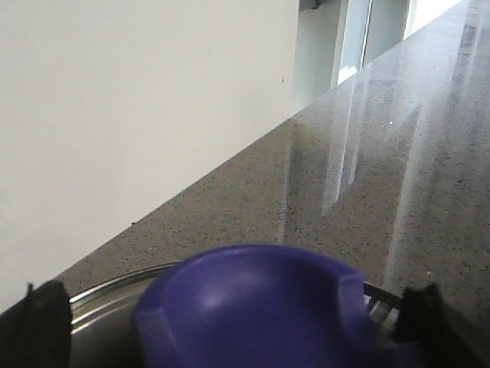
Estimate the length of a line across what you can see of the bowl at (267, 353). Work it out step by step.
True size ≈ 5.3 cm
Edge pixels: (141, 346), (416, 346)
Size in pixels = 416 - 141 = 275 px
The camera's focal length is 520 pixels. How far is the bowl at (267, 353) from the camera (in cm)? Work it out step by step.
Depth = focal length · true size / size in pixels = 520 · 5.3 / 275 = 10.0 cm
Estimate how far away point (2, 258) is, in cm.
36.4
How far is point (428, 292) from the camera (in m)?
0.097
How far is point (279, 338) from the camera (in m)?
0.114
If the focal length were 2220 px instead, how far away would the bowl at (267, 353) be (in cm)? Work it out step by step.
Depth = focal length · true size / size in pixels = 2220 · 5.3 / 275 = 42.8 cm
